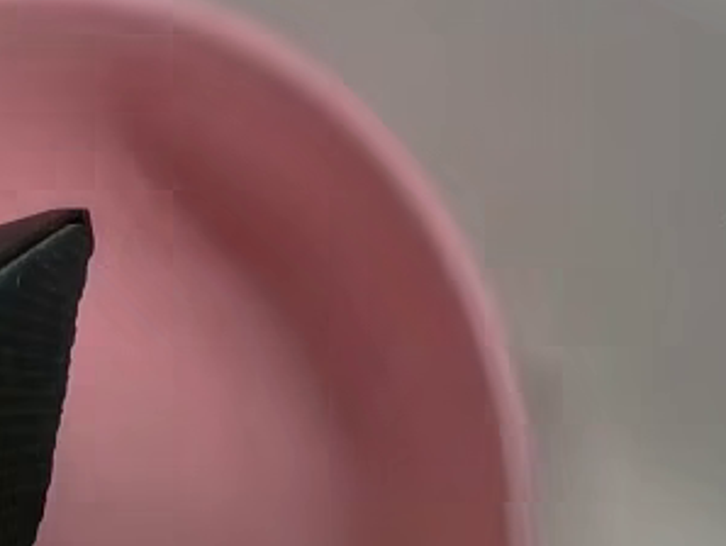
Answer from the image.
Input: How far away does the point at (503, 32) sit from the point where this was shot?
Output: Depth: 16.7 centimetres.
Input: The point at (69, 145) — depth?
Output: Roughly 15.6 centimetres from the viewpoint.
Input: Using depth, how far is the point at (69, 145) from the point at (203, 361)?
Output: The distance is about 4.2 centimetres.
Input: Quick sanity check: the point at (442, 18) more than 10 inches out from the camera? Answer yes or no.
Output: no
